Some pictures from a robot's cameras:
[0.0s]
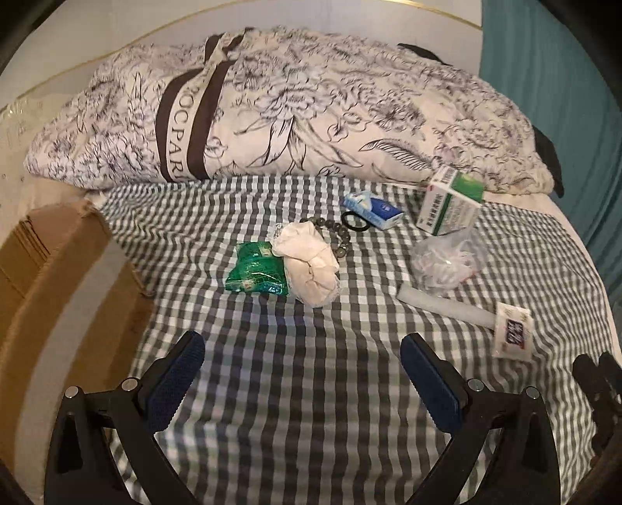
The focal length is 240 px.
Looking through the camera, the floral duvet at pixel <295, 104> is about 0.340 m away.
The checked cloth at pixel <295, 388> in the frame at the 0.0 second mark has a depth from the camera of 0.183 m.
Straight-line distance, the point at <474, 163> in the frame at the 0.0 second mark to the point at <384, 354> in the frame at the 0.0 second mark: 0.405 m.
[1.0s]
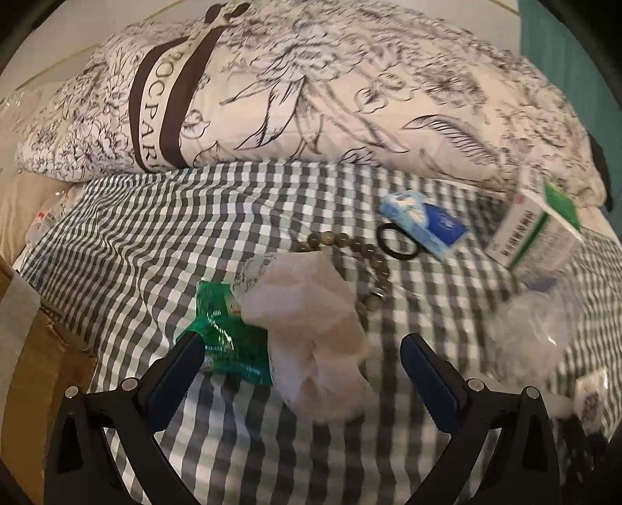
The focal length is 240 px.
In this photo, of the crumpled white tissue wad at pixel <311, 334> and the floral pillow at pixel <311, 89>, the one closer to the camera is the crumpled white tissue wad.
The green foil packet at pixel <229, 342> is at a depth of 0.126 m.
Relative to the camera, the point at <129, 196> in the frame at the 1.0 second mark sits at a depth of 0.266 m.
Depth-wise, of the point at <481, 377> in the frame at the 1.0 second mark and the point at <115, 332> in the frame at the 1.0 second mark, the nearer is the point at <481, 377> in the frame at the 1.0 second mark.
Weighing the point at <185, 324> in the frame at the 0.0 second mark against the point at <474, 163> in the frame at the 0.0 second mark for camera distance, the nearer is the point at <185, 324> in the frame at the 0.0 second mark.
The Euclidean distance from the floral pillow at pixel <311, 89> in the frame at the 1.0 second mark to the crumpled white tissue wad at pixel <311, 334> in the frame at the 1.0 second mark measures 0.240 m.
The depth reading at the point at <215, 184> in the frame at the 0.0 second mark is 0.375 m.
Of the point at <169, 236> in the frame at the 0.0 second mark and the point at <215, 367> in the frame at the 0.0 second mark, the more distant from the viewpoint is the point at <169, 236> in the frame at the 0.0 second mark.
